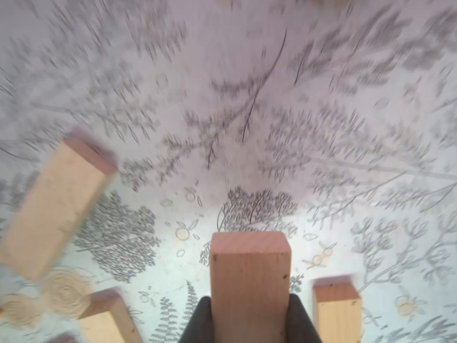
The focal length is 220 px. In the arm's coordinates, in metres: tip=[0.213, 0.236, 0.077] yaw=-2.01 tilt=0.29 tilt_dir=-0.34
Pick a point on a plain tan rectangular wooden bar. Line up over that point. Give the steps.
Plain tan rectangular wooden bar: pixel (250, 264)
Where the gripper would land: (249, 310)
Error right in the picture ≈ 0.001 m
Error up in the picture ≈ 0.029 m
Picture right, in the arm's axes = (cos(yaw), sin(yaw)) = (cos(-2.01), sin(-2.01)) = (-0.425, -0.905)
Picture up, in the arm's axes = (-sin(yaw), cos(yaw)) = (0.905, -0.425)
Move = error right × picture right + error up × picture up = 0.001 × (-0.425, -0.905) + 0.029 × (0.905, -0.425) = (0.026, -0.013) m
New position = tip + move = (0.213, 0.236) + (0.026, -0.013) = (0.239, 0.223) m
Length of the move = √(0.026² + (-0.013)²) = 0.029 m
Lined up before the move (within 0.02 m)? 0.029 ≥ 0.02, so no
